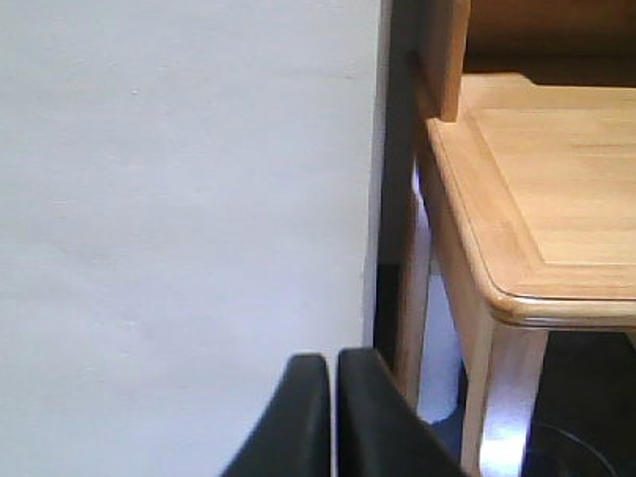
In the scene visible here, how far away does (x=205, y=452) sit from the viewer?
0.951m

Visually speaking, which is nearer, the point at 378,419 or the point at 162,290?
the point at 378,419

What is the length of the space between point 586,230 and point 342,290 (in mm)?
323

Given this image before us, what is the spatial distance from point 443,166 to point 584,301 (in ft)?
0.701

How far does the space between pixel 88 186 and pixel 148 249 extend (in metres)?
0.089

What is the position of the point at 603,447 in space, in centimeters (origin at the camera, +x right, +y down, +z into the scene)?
(49.1, 36.0, 136.0)

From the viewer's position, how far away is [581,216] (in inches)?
23.18

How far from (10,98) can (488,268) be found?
47.4cm

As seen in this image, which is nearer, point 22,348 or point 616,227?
point 616,227

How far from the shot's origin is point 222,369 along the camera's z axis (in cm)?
89.0

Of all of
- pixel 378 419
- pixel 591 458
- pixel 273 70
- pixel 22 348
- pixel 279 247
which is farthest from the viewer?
pixel 591 458

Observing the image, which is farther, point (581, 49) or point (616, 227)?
point (581, 49)

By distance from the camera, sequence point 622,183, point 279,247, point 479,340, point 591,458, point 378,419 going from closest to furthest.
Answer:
point 378,419 → point 479,340 → point 622,183 → point 279,247 → point 591,458

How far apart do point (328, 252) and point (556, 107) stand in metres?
0.274

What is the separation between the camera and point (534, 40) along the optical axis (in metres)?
0.920

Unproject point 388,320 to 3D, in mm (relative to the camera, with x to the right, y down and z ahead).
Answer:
(98, 115, 1098)

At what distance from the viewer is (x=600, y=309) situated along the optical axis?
19.46 inches

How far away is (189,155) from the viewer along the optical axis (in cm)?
75.8

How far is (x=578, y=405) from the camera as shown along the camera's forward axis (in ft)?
4.726

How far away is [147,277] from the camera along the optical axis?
2.718 feet

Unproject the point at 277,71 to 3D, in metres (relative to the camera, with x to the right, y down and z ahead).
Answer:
(-0.037, -0.154, 0.715)

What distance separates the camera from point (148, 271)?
0.825m

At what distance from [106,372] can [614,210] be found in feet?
1.893
